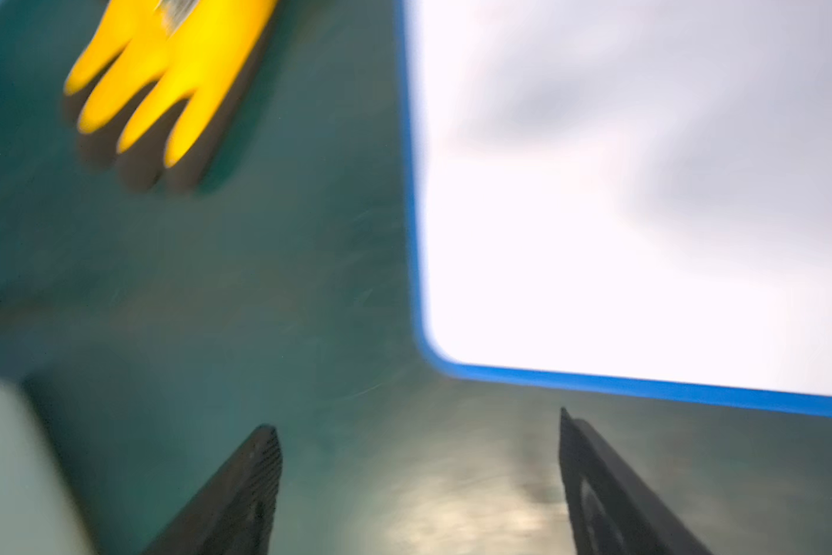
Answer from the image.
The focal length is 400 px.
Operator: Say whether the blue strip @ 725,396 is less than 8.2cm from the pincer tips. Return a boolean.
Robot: False
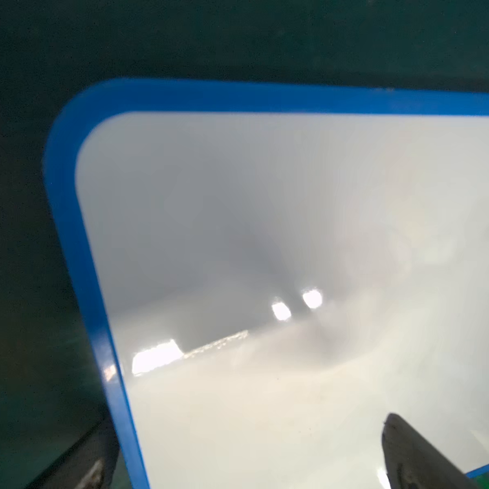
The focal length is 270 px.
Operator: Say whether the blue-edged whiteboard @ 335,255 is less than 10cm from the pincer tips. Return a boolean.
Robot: True
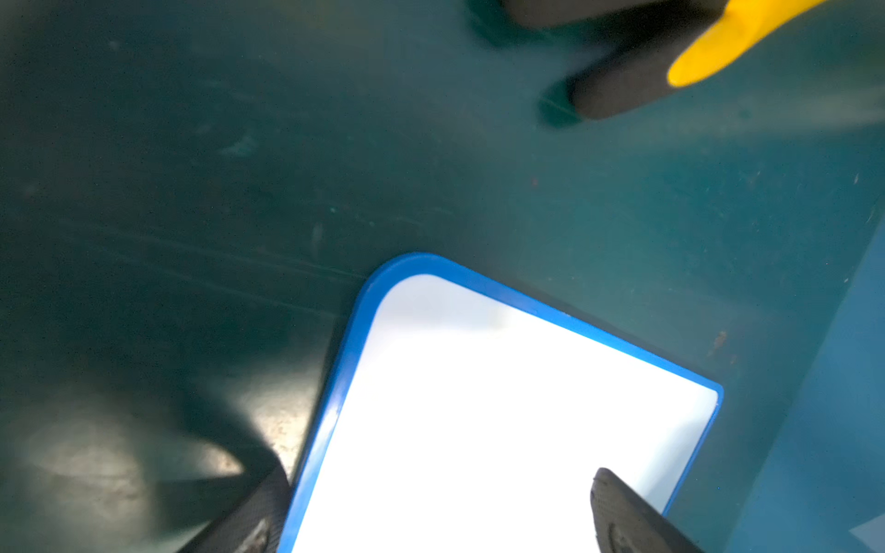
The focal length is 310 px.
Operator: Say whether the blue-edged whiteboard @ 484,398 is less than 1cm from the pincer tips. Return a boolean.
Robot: False
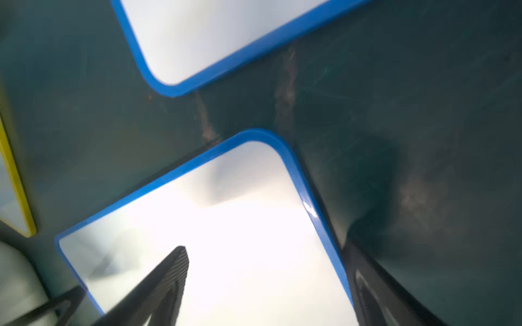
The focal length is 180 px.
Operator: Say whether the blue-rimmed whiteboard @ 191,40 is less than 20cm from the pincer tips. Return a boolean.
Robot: True
